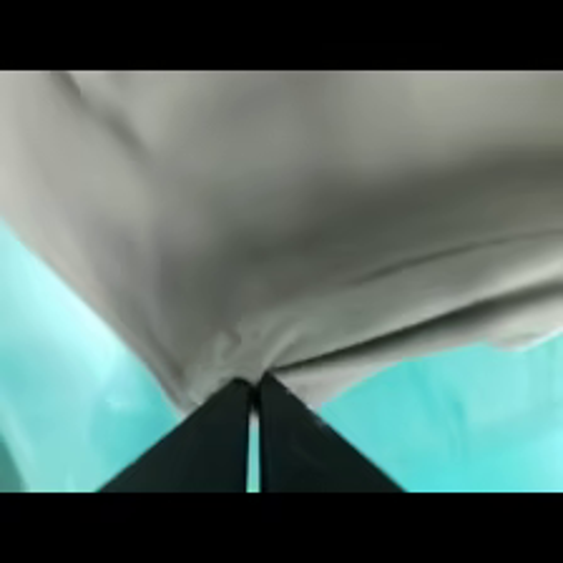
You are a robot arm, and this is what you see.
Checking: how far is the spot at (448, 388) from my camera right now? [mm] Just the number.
303

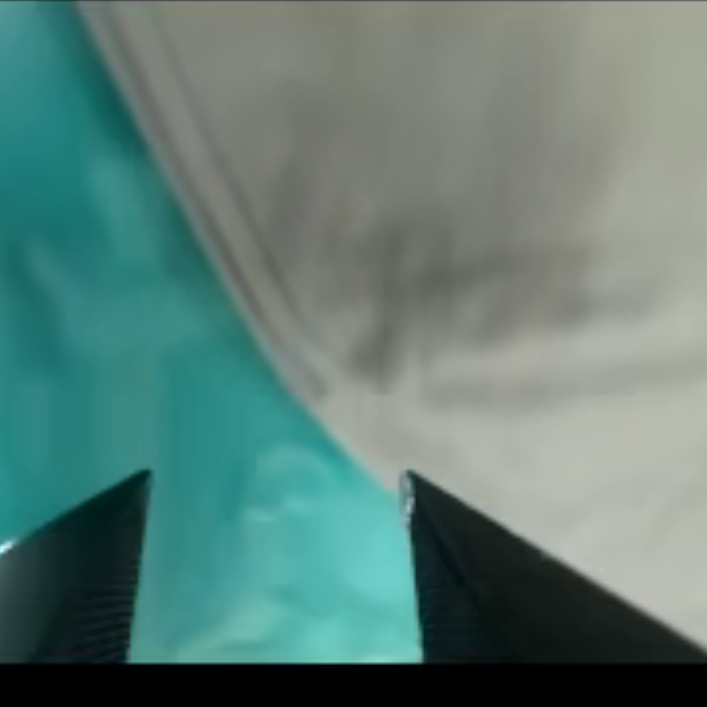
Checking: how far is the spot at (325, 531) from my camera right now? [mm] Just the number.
232

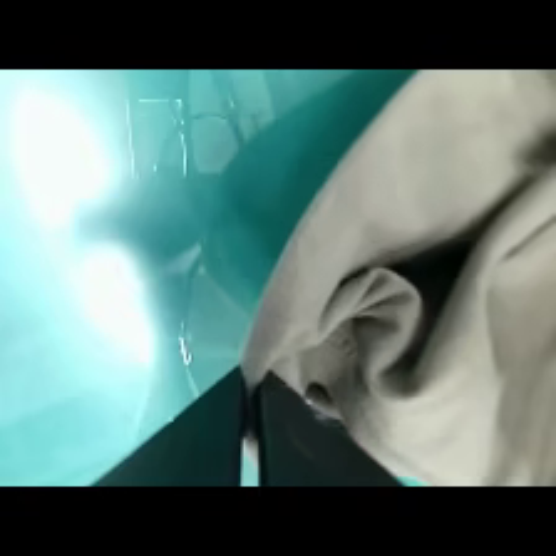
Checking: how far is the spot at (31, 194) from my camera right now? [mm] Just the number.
199

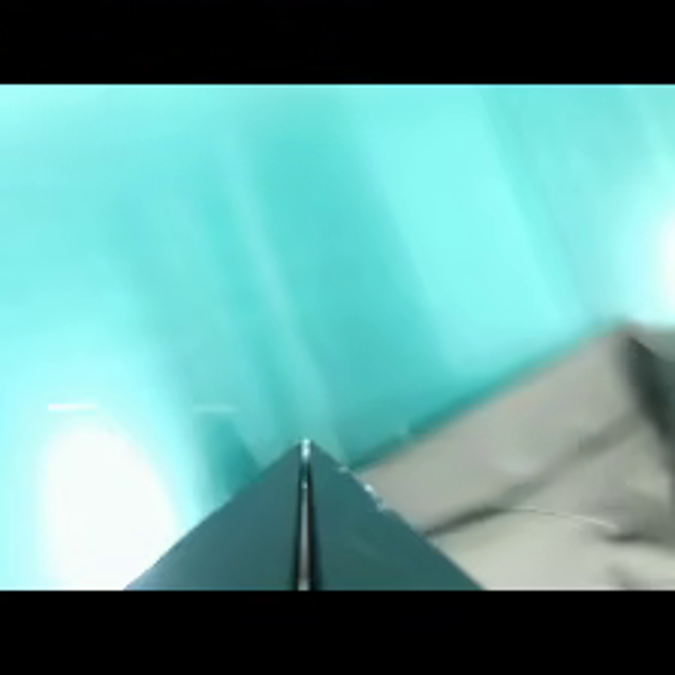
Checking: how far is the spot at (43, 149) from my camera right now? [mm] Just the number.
390

